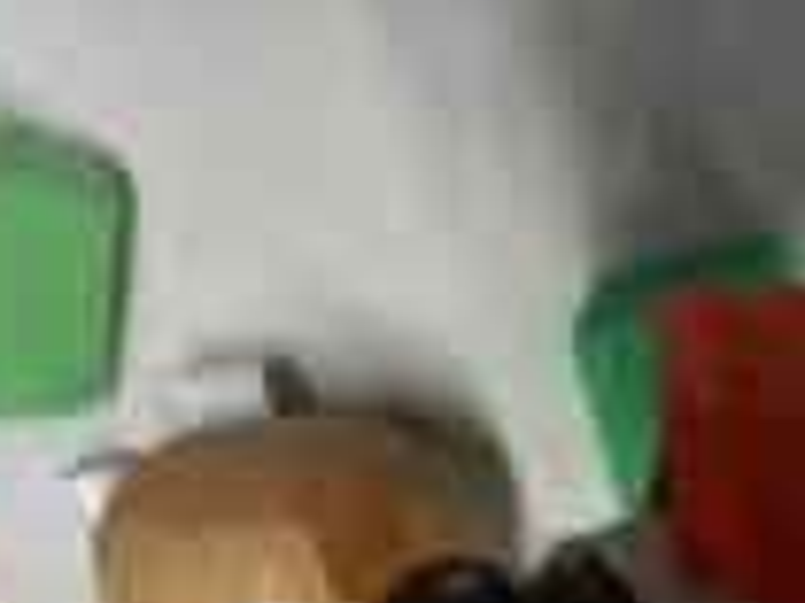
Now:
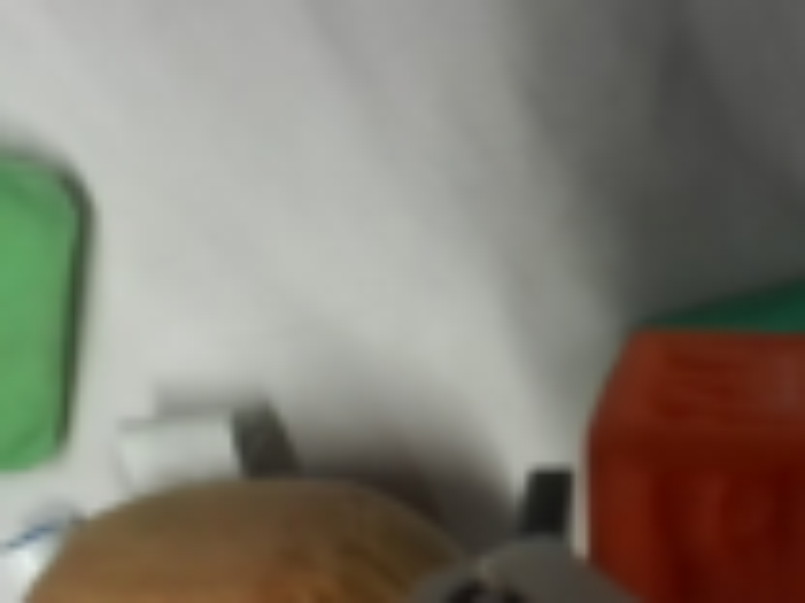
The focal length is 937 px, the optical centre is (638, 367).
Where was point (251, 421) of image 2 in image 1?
[276, 369]
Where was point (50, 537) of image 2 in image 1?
[105, 466]
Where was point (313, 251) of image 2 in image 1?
[323, 225]
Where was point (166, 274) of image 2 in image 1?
[197, 245]
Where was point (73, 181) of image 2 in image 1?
[118, 169]
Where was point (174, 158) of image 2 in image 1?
[201, 147]
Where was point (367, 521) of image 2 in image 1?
[381, 448]
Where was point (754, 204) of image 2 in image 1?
[690, 187]
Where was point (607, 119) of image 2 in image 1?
[568, 117]
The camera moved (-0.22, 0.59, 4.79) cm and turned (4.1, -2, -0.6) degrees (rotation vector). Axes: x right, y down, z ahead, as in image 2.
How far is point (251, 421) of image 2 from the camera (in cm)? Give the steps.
Match in image 1: (276, 369)
Lens distortion: small
With the camera's turn undone = (276, 369) rotated by (-4.1, 2, 0.6) degrees = (312, 432)
Disparity in x = 312 - 251 = 61 px
Pixels from centre = 312 - 638 = -326 px
Depth = (focal length × move right - pixels from centre × move ahead) / disparity = (937 × (-0.22) - (-326) × 4.79) / 61 = (-206.14 - (-1561.54)) / 61 = 1355.4 / 61 = 22.2 cm
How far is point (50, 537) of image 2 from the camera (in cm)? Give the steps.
Match in image 1: (105, 466)
Lens distortion: small
With the camera's turn undone = (105, 466) rotated by (-4.1, 2, 0.6) degrees = (141, 526)
Disparity in x = 141 - 50 = 91 px
Pixels from centre = 141 - 638 = -497 px
Depth = (focal length × move right - pixels from centre × move ahead) / disparity = (937 × (-0.22) - (-497) × 4.79) / 91 = (-206.14 - (-2380.63)) / 91 = 2174.49 / 91 = 23.9 cm
